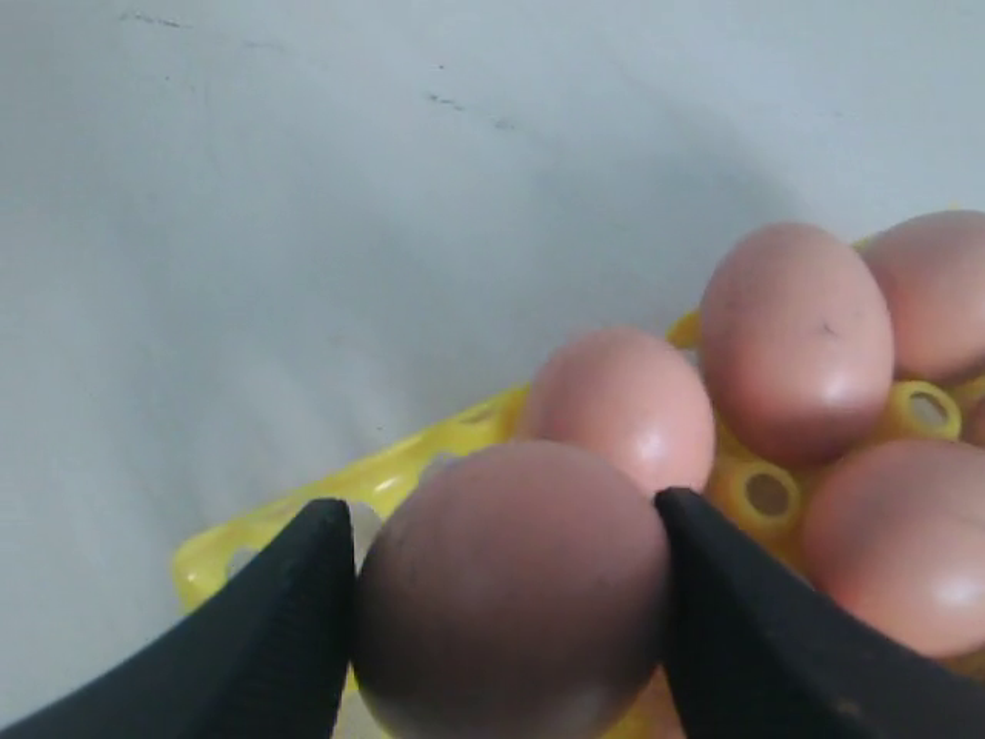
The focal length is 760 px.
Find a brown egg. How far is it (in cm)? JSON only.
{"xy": [511, 591], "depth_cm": 9.2}
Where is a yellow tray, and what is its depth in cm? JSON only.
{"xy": [761, 496], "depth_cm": 16.6}
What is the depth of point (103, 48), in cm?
29.5
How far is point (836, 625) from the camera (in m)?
0.08
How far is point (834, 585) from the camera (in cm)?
14.7
